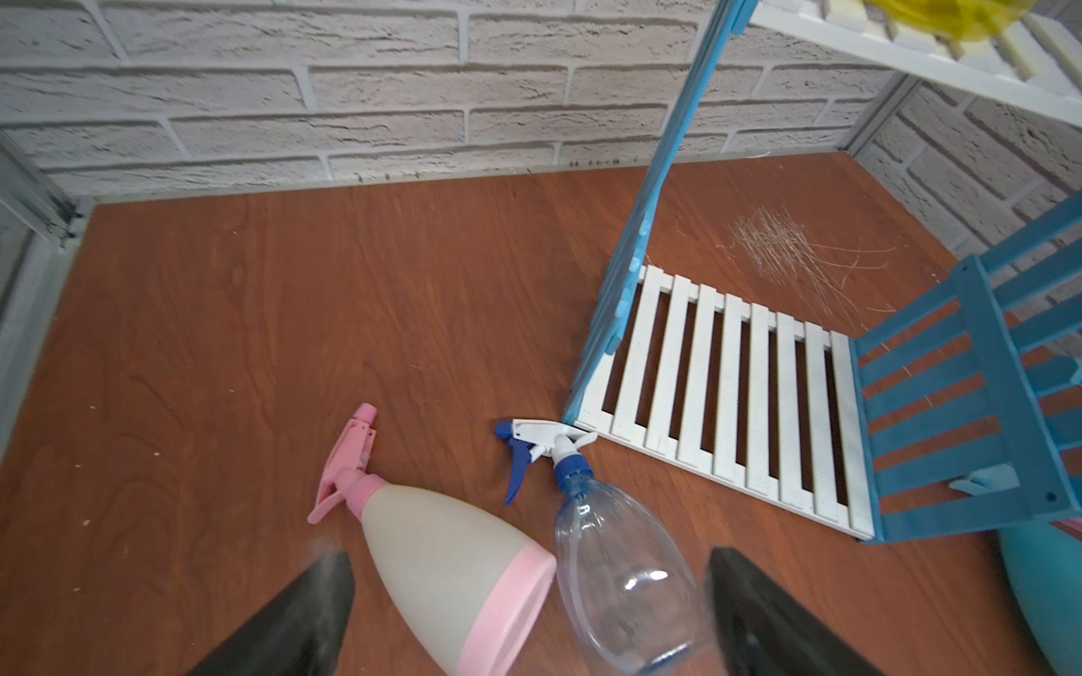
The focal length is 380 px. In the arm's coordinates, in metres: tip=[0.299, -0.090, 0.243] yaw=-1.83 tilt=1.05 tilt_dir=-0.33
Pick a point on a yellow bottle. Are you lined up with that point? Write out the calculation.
Yellow bottle: at (959, 19)
Spot straight below the gripper: (502, 592)
Gap right in the picture ≈ 0.193 m
Gap up in the picture ≈ 0.204 m
Picture right, in the arm's axes = (cos(yaw), sin(yaw)) = (cos(-1.83), sin(-1.83)) = (-0.256, -0.967)
Picture up, in the arm's axes = (-sin(yaw), cos(yaw)) = (0.967, -0.256)
Move = gap right * picture right + gap up * picture up = 0.193 * (-0.256, -0.967) + 0.204 * (0.967, -0.256) = (0.148, -0.239) m
Goal = tip + move = (0.299, -0.090) + (0.148, -0.239) = (0.447, -0.329) m
Distance to move = sqrt(0.148^2 + (-0.239)^2) = 0.281 m
Lined up (within 0.02 m)? 0.281 >= 0.02, so no
